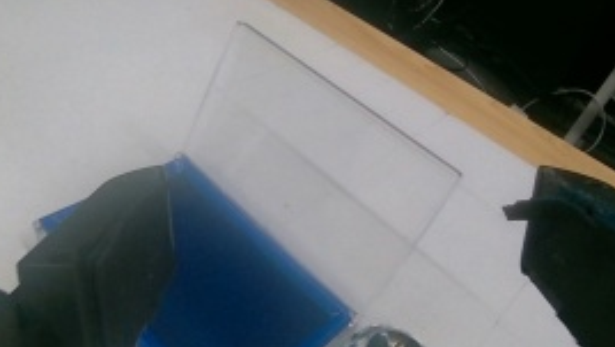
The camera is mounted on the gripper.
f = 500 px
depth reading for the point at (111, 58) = 36.8 centimetres
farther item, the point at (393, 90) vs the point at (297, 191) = the point at (393, 90)
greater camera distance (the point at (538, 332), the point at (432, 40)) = the point at (432, 40)
